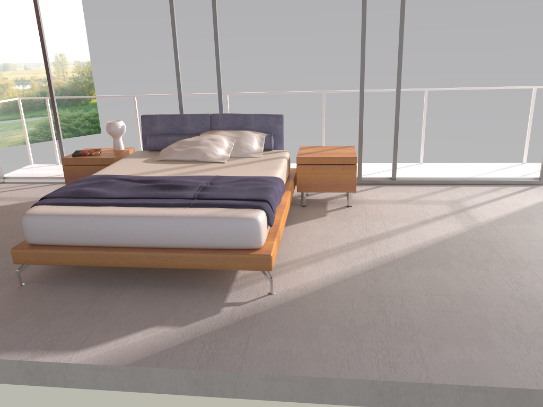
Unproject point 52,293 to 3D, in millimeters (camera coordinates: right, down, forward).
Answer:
(-1611, 664, 3454)

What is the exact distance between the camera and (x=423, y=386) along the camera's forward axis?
243 cm

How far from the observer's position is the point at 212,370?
257cm

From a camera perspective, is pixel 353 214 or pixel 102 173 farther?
pixel 353 214

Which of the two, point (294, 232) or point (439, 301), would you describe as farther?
point (294, 232)

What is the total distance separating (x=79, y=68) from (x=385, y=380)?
2424 cm

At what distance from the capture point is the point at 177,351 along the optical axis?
2.74 metres

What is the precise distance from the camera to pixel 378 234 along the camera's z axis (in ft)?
14.2

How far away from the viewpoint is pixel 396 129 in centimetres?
564

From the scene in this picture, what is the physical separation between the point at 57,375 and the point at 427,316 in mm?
2264

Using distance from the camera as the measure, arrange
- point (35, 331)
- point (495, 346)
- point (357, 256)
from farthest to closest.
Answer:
1. point (357, 256)
2. point (35, 331)
3. point (495, 346)

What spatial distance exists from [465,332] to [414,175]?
336 cm

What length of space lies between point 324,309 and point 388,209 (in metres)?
2.15

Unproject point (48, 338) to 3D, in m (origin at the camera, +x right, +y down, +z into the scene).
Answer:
(-1.38, 0.84, 2.91)

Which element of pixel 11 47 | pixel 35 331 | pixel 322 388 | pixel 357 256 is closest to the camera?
pixel 322 388

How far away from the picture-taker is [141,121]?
552 cm

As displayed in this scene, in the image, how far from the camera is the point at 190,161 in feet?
16.0

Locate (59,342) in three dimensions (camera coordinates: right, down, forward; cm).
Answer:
(-130, 85, 287)

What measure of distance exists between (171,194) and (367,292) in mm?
1644

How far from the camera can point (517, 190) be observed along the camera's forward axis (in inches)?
214

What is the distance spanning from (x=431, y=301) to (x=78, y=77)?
23699 mm

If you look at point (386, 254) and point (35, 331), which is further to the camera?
point (386, 254)

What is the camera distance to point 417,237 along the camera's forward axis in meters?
4.23
